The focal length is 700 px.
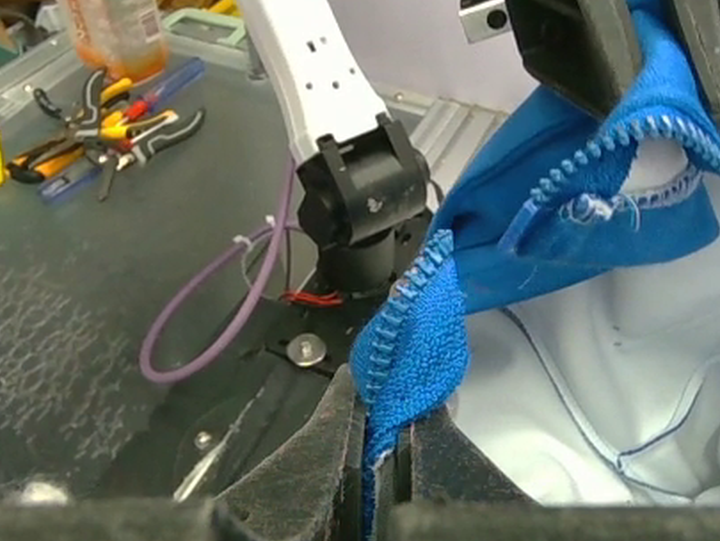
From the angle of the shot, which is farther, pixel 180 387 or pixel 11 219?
pixel 11 219

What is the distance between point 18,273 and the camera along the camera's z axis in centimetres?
63.0

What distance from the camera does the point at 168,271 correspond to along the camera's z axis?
24.37 inches

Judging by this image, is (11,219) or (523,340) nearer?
(523,340)

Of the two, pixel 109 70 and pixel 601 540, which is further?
pixel 109 70

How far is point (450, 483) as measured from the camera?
8.3 centimetres

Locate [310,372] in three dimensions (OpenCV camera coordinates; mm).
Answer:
(-37, 78, 534)

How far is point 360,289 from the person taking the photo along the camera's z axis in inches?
22.27

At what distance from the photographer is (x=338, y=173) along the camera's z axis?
473 millimetres

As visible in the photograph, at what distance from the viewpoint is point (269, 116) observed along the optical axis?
779mm

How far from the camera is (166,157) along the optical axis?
0.74 metres

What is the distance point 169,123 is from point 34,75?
0.22m

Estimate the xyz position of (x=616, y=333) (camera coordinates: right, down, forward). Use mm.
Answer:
(137, 34, 361)

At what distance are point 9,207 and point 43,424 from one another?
0.27 meters

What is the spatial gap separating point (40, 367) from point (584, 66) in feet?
1.65

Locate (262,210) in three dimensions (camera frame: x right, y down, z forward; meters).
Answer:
(-0.090, -0.056, 0.668)

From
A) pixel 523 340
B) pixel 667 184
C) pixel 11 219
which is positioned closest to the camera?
pixel 667 184

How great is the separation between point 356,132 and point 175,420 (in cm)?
24.2

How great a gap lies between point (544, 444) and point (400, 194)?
0.20m

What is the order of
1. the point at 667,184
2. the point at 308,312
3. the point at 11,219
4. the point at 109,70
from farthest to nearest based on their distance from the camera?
the point at 109,70, the point at 11,219, the point at 308,312, the point at 667,184

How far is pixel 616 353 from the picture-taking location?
369mm

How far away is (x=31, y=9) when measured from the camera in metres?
2.19

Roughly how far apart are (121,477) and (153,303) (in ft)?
0.52
